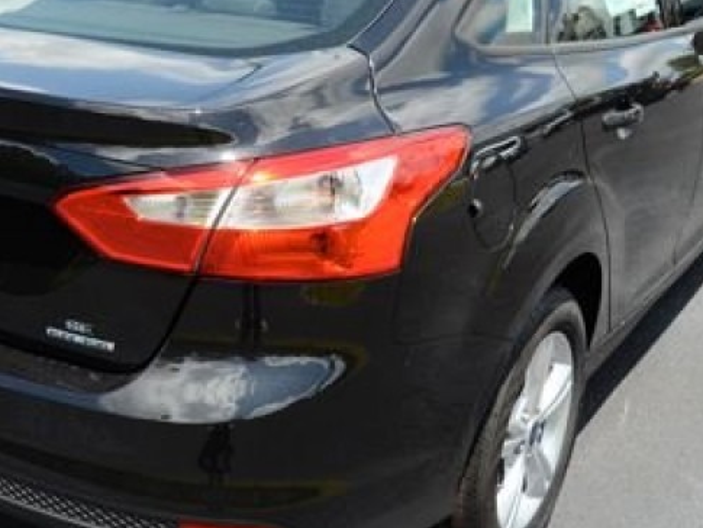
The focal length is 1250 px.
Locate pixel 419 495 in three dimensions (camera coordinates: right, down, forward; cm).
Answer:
(13, 46, 257)

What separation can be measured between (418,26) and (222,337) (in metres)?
0.85

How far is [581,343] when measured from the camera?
3208 millimetres

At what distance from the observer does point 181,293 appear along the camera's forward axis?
2.28 m

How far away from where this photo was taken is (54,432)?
2376 mm

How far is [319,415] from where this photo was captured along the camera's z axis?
2.34m

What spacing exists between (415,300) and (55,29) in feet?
3.47

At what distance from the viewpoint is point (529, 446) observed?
3.10 meters

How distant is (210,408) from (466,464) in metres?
0.66

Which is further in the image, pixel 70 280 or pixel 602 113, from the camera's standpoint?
pixel 602 113

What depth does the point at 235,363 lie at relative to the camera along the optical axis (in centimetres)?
231

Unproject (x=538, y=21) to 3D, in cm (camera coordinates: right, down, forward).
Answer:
(46, -60, 311)

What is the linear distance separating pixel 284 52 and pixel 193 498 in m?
0.92

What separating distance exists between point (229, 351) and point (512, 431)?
93 cm

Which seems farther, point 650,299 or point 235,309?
point 650,299

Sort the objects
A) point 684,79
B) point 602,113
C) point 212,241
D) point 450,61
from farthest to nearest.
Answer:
point 684,79, point 602,113, point 450,61, point 212,241

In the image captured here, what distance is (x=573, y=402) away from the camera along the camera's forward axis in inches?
128

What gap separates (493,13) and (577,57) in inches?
14.4

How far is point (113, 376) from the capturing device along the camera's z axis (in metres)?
2.37

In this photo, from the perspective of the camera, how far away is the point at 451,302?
252 centimetres

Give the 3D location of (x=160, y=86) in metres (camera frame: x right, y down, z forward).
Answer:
(-0.37, -0.34, 2.38)

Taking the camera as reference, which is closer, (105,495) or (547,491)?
(105,495)

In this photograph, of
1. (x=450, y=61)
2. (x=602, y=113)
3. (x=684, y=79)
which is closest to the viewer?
(x=450, y=61)
